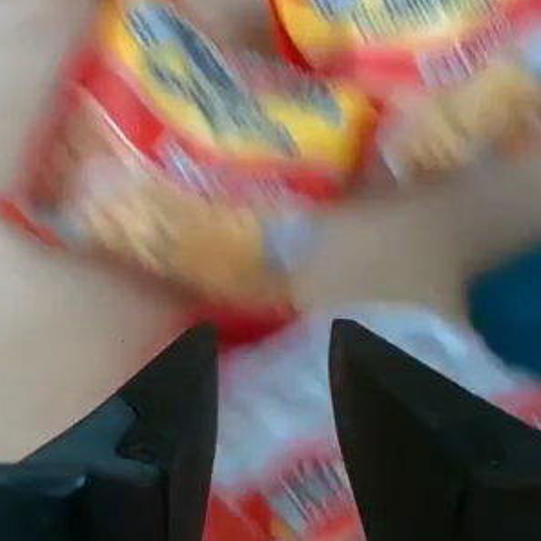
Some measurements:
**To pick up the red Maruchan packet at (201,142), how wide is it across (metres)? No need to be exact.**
approximately 0.12 m

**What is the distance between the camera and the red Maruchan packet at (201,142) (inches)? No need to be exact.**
approximately 9 in

